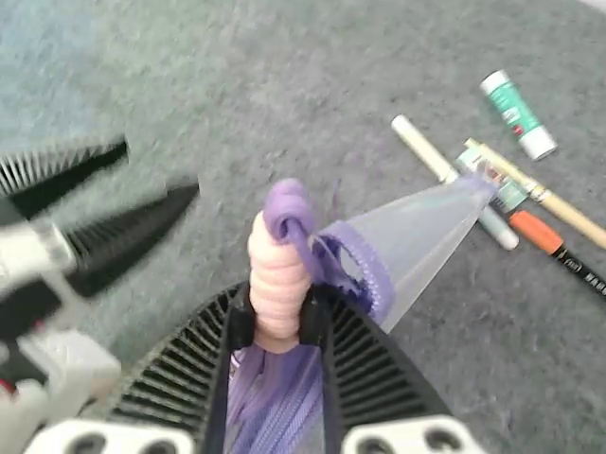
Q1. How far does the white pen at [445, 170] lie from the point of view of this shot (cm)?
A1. approx. 33.0 centimetres

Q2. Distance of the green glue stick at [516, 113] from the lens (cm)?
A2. approx. 33.3 centimetres

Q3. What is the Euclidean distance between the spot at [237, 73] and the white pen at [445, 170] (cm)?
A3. approx. 19.1 centimetres

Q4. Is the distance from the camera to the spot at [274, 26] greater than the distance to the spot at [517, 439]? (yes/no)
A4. yes

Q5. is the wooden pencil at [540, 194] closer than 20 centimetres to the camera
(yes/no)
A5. no

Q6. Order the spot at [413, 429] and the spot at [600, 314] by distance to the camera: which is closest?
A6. the spot at [413, 429]

